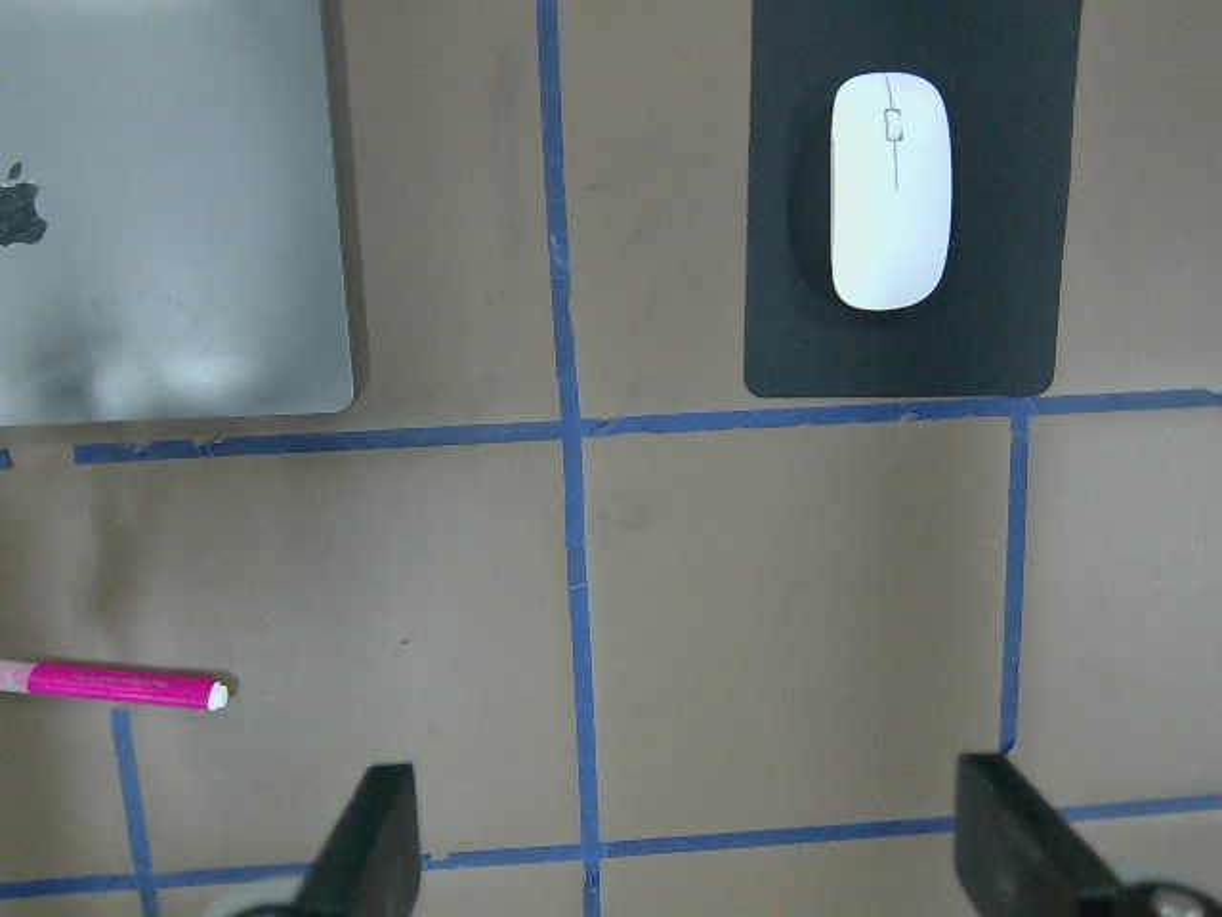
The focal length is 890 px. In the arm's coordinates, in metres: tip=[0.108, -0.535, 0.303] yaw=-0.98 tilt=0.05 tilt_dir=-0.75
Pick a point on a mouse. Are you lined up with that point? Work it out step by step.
Mouse: at (892, 176)
Going straight down, the gripper lands at: (608, 512)
Offset right in the image ≈ 0.138 m
Offset up in the image ≈ 0.161 m
Image right, in the arm's axes = (cos(yaw), sin(yaw)) = (cos(-0.98), sin(-0.98)) = (0.557, -0.830)
Image up, in the arm's axes = (-sin(yaw), cos(yaw)) = (0.830, 0.557)
Move = offset right × image right + offset up × image up = 0.138 × (0.557, -0.830) + 0.161 × (0.830, 0.557) = (0.210, -0.025) m
Target = tip + move = (0.108, -0.535) + (0.210, -0.025) = (0.318, -0.560) m
Length of the move = √(0.210² + (-0.025)²) = 0.211 m
Lined up (within 0.02 m)? 0.211 ≥ 0.02, so no
